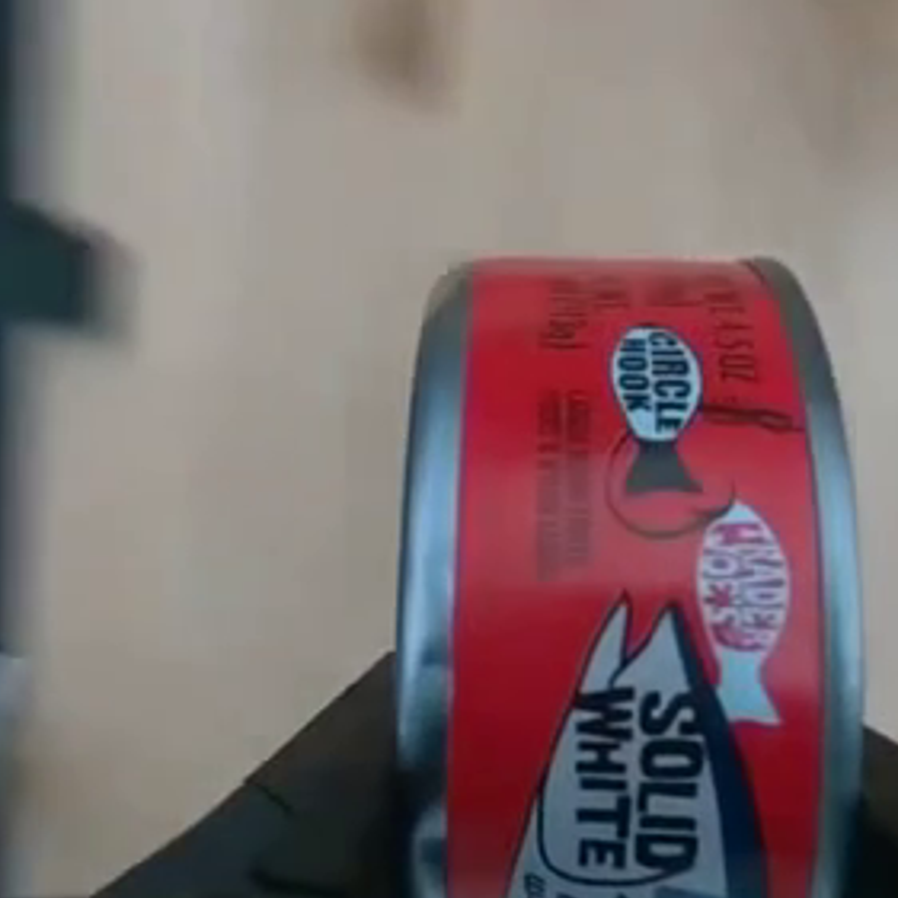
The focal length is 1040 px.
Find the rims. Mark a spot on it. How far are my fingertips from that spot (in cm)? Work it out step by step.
Where the fingertips would meet: at (606, 695), depth ~ 10.9 cm
Rims: at (429, 711), depth ~ 7.3 cm
Forward = object depth - fingertip depth = 7.3 - 10.9 = -3.6 cm
Right of the fingertips ~ -1.6 cm
Down from the fingertips ~ -0.5 cm
Total distance = sqrt(forward**2 + right**2 + down**2) = sqrt((-3.6)**2 + (-1.6)**2 + (-0.5)**2) = 4.0 cm
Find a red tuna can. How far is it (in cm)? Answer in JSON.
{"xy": [631, 739], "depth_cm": 7.3}
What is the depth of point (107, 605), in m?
0.25
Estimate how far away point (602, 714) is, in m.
0.07
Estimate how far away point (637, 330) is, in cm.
8.3
